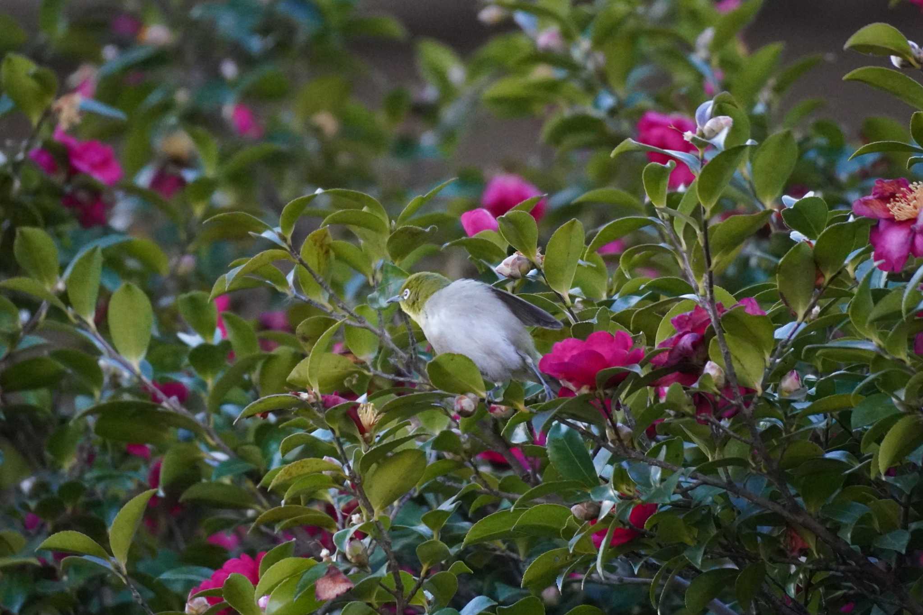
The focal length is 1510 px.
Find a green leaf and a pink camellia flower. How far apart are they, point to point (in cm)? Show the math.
Green leaf: at (127, 526), depth: about 78.7 cm
Pink camellia flower: at (589, 358), depth: about 68.2 cm
Gap across the image: about 24.9 cm
Depth gap = 78.7 - 68.2 = 10.5 cm
Distance = sqrt(gap across the image^2 + depth gap^2) = sqrt(24.9^2 + 10.5^2) = 27.0 cm
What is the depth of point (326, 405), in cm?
75.5
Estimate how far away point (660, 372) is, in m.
0.685
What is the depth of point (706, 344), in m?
0.692
